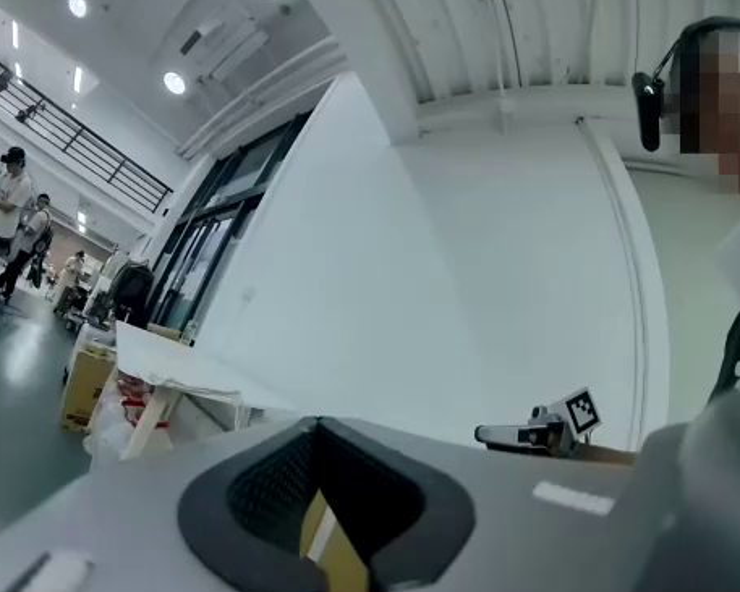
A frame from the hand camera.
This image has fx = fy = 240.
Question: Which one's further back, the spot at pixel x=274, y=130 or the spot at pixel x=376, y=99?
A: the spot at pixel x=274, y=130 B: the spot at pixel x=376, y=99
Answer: A

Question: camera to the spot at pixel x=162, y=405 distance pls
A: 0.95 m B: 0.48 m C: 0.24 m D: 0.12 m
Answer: B

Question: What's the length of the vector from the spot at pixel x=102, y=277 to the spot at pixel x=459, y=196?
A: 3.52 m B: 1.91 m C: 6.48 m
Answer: C

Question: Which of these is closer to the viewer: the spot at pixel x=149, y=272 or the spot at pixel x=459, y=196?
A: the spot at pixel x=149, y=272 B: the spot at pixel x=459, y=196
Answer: B

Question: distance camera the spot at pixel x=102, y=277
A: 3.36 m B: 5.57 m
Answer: A

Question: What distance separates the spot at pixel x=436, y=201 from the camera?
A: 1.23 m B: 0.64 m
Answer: A

